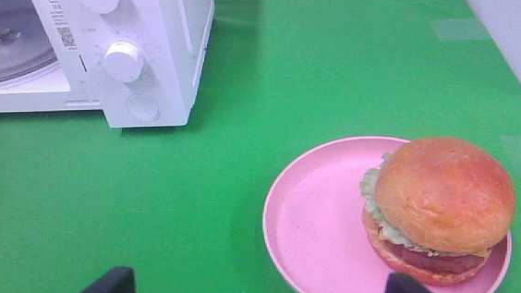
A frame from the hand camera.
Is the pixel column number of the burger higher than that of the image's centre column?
yes
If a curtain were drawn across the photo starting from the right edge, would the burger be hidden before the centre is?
yes
